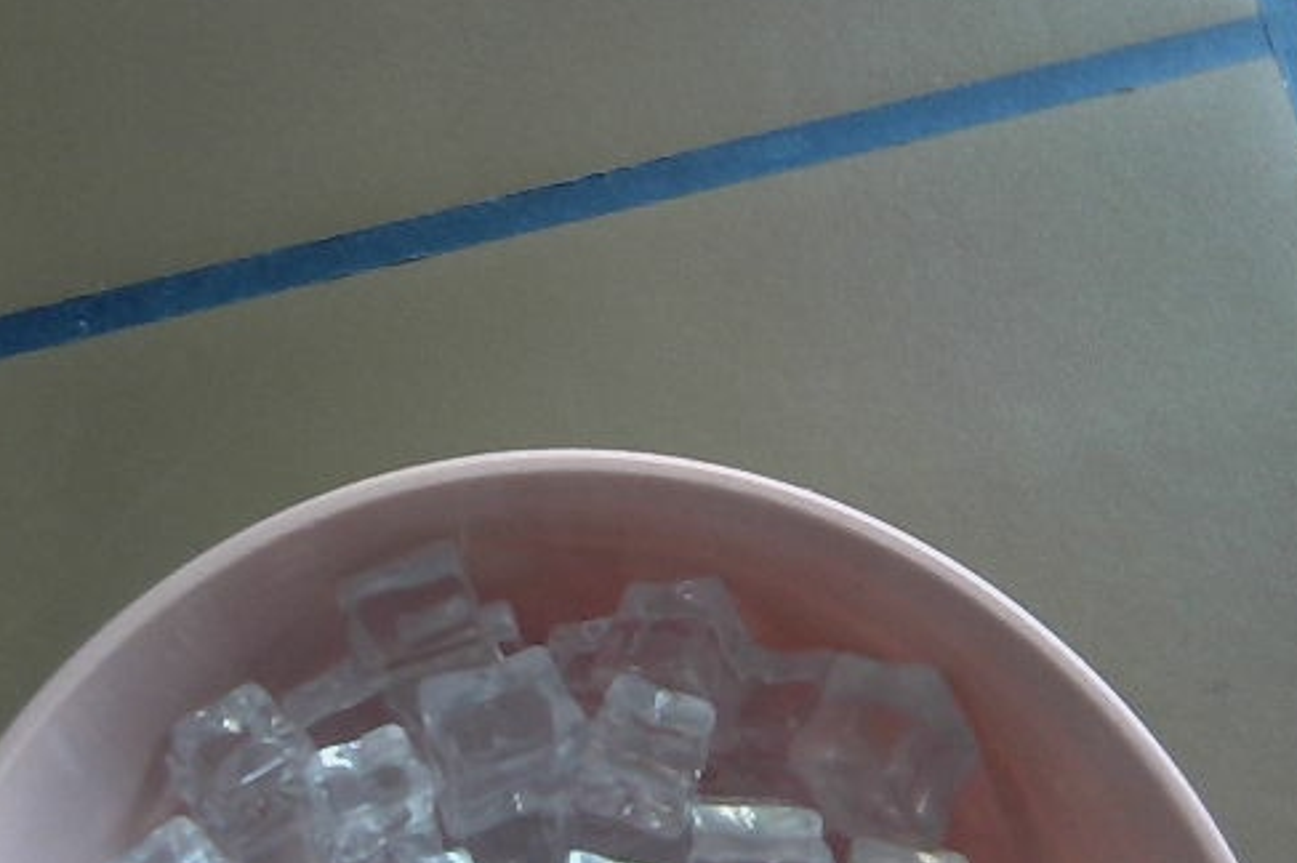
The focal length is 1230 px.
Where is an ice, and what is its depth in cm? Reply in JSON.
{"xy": [885, 749], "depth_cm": 20.9}
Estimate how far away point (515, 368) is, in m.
0.282
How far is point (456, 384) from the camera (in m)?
0.282
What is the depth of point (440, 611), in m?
0.214
